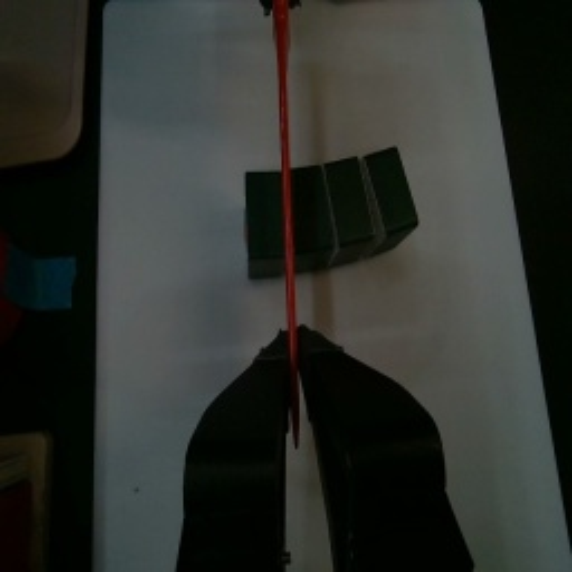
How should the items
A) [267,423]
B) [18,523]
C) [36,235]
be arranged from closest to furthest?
[267,423] < [18,523] < [36,235]

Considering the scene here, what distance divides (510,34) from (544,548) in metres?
0.247

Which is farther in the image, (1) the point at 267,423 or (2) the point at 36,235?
(2) the point at 36,235

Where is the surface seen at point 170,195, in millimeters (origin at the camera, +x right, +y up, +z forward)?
(-73, 43, 213)

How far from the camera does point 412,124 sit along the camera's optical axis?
22.7 centimetres

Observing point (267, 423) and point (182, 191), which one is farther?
point (182, 191)

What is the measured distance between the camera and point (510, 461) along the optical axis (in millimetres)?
188

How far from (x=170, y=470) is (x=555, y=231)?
0.254 metres

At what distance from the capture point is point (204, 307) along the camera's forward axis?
201mm

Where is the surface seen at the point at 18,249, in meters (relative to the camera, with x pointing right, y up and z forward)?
(-0.160, 0.017, 0.203)

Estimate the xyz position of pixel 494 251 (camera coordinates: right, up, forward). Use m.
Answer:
(0.128, 0.017, 0.211)

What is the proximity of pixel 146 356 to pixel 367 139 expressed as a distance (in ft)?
0.555

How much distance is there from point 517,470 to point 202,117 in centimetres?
24.4

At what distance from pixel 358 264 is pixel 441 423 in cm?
8.2

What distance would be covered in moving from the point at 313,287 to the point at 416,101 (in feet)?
0.395

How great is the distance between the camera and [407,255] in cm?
21.0

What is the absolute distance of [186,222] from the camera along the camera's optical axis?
0.210 meters

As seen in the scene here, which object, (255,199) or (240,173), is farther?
(240,173)

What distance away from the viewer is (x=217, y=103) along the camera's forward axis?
0.743ft

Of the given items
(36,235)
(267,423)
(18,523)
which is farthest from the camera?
(36,235)

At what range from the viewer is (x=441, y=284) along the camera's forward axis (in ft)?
0.678

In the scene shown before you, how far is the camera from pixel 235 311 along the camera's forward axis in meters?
0.201

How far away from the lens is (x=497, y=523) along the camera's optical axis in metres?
0.182
